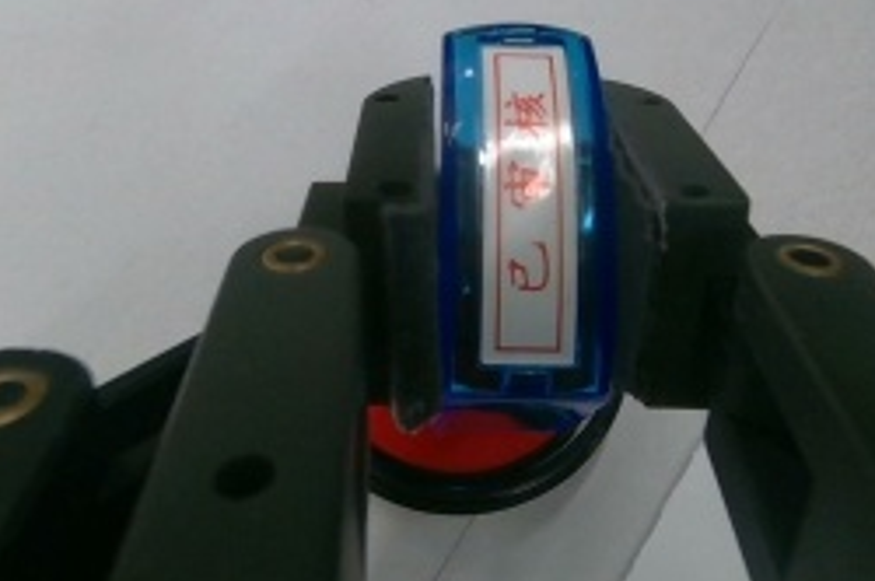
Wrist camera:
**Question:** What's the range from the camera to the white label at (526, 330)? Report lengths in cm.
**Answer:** 9.7

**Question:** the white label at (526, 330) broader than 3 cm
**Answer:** No.

